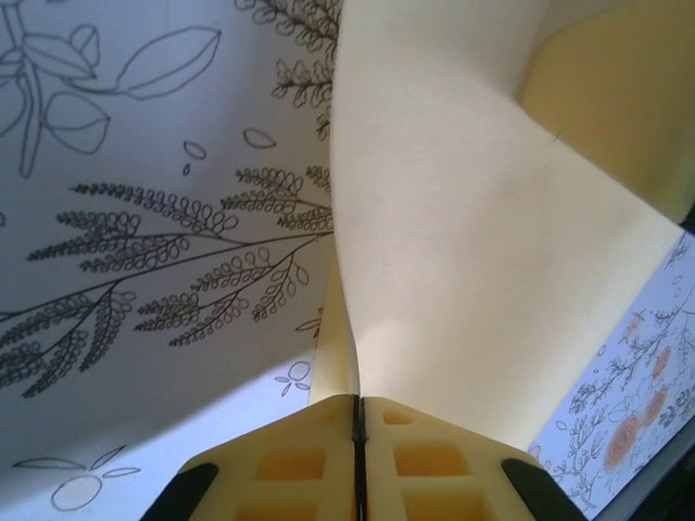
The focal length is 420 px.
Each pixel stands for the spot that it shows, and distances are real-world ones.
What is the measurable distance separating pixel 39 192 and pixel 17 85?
1.6cm

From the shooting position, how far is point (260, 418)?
0.348ft

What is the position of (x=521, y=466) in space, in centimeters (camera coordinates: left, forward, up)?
(-2.5, 6.3, -3.1)

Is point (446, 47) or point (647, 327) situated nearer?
point (446, 47)

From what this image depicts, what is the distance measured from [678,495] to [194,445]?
43.8 centimetres

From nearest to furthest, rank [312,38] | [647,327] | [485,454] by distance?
[485,454] < [312,38] < [647,327]

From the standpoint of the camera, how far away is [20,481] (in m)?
0.080

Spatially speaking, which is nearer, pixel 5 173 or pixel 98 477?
pixel 5 173

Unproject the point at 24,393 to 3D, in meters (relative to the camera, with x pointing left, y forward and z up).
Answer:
(0.059, 0.076, -0.024)

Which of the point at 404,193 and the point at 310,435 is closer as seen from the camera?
the point at 310,435

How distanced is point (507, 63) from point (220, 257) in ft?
0.272

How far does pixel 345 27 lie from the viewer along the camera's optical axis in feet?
0.292

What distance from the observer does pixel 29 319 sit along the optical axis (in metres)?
0.073

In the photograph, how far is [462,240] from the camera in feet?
0.370

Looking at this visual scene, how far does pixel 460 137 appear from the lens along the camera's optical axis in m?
0.104

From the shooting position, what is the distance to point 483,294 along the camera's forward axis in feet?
0.407

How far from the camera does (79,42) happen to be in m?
0.067

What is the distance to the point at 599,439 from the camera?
240 mm

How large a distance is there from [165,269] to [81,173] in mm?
23

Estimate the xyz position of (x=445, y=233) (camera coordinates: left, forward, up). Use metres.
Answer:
(-0.025, 0.110, 0.007)

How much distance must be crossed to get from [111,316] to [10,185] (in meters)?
0.028

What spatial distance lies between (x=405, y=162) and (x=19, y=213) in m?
0.076

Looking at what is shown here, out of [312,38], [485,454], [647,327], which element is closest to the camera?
[485,454]
